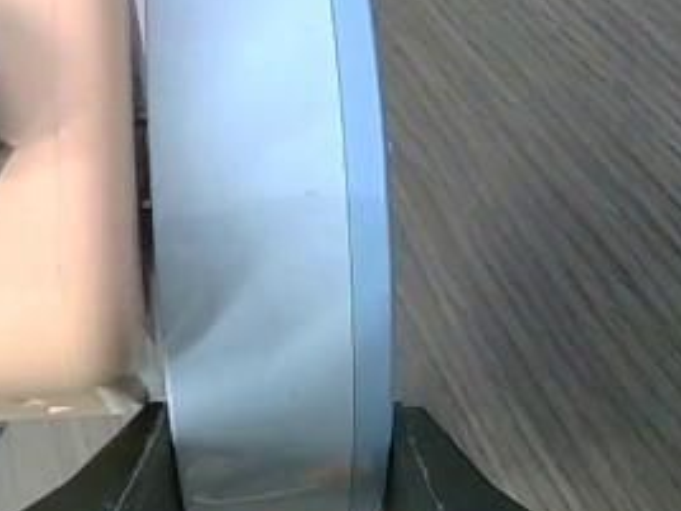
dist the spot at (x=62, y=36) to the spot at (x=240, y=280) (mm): 32
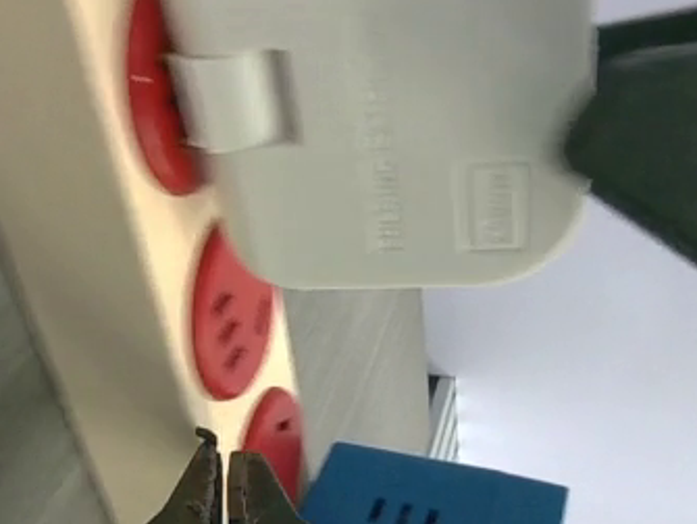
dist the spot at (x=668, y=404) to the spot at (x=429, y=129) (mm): 516
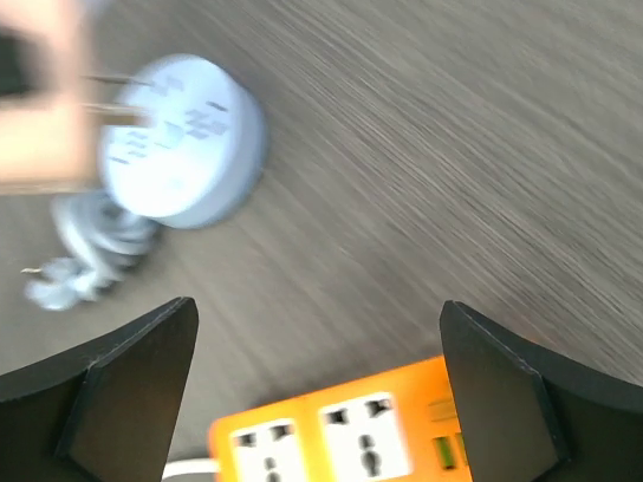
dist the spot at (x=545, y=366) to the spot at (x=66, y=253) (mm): 344
